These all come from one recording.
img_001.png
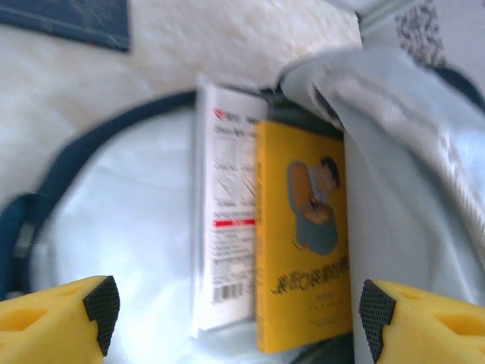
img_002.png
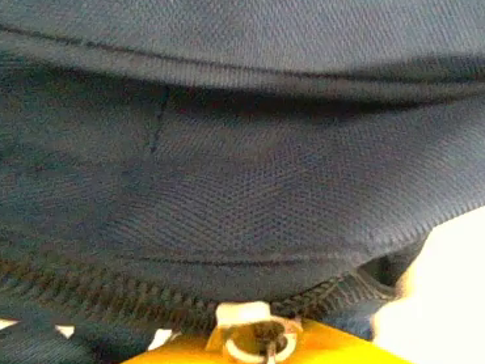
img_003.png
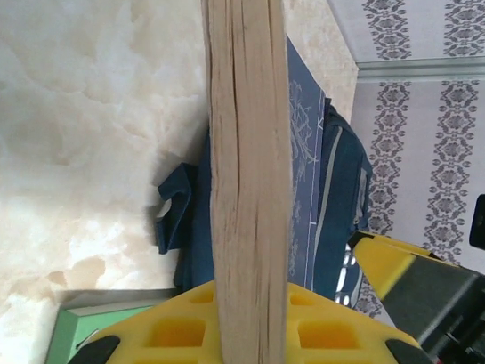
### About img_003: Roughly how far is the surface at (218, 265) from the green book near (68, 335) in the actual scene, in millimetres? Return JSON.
{"estimate_mm": 197}

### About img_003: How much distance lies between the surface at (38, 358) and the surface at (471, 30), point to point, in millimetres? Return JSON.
{"estimate_mm": 771}

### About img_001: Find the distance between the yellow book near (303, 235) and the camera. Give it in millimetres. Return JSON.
{"estimate_mm": 297}

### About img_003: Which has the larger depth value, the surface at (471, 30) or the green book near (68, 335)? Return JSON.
{"estimate": "surface at (471, 30)"}

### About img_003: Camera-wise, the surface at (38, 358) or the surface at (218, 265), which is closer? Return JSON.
{"estimate": "surface at (218, 265)"}

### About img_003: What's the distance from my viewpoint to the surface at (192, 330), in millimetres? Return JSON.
{"estimate_mm": 72}

